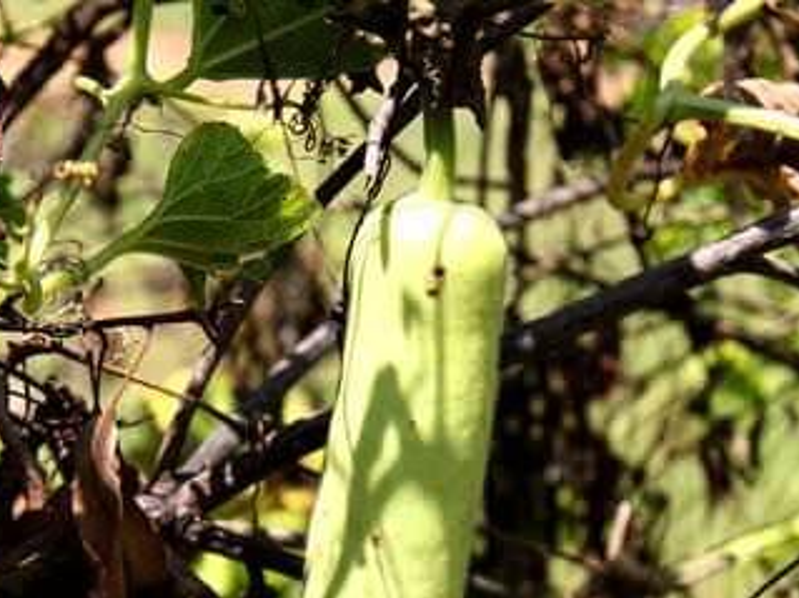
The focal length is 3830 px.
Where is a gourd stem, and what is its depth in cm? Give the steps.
Pixel: (439, 153)
Opposite edges: (439, 111), (439, 196)
Span in pixels = 196 − 111 = 85 px
Real span ≈ 3.5 cm
Depth = focal length × real span / span in pixels = 3830 × 3.5 / 85 = 157.7 cm
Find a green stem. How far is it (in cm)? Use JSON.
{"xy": [765, 123], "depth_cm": 171.7}
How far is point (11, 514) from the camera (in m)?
1.818
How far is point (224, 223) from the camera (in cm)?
169.8
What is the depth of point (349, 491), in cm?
157.0
